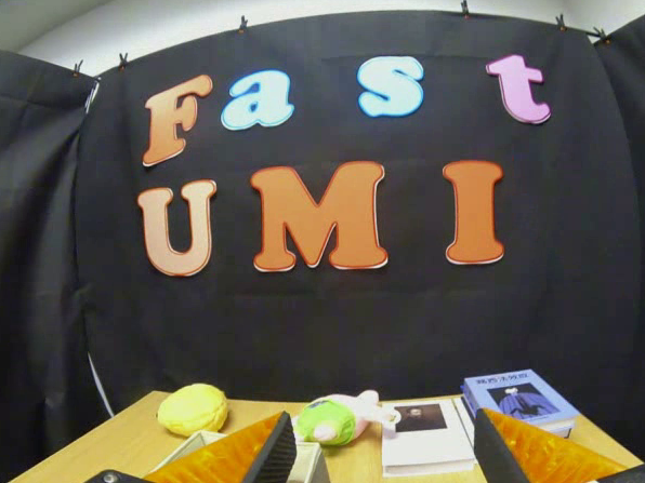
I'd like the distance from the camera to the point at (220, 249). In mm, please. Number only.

967

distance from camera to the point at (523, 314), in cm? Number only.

80.8

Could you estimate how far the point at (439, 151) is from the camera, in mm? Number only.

876

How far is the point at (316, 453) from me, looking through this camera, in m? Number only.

0.352

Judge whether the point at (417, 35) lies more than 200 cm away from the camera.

no

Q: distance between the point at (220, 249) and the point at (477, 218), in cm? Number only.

69.8

